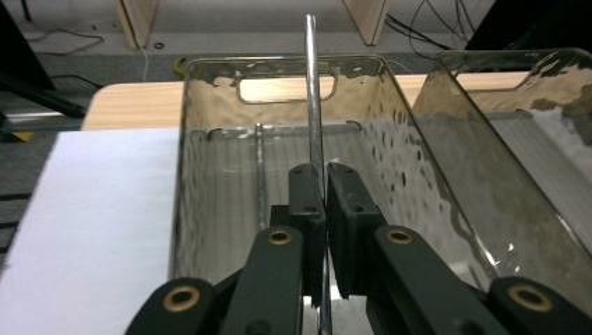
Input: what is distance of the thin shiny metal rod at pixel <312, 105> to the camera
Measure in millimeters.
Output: around 128 millimeters
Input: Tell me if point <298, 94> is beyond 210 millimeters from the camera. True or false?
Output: true
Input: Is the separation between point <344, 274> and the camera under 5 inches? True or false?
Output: true
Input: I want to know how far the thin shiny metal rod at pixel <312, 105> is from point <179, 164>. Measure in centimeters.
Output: around 8.8 centimeters
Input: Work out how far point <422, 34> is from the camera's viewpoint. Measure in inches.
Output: around 68.8 inches
